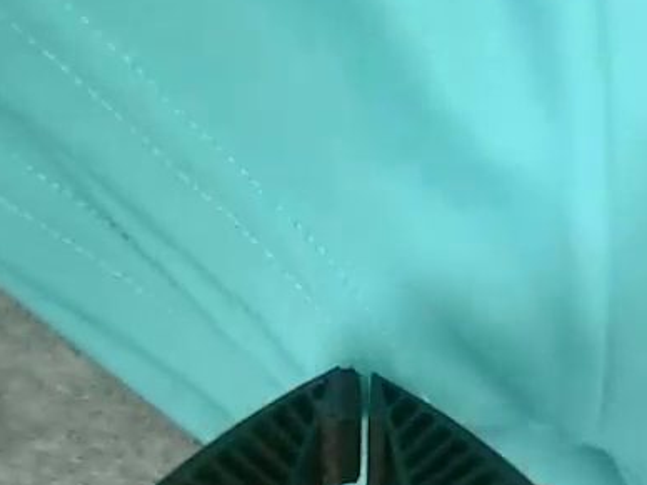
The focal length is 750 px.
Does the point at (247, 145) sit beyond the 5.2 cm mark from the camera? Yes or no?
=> yes
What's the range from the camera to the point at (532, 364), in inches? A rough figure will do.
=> 5
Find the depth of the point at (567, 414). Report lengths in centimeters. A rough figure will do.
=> 13
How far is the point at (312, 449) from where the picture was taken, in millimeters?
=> 110
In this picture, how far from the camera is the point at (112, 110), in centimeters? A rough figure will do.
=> 12
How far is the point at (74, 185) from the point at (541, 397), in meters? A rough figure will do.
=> 0.09
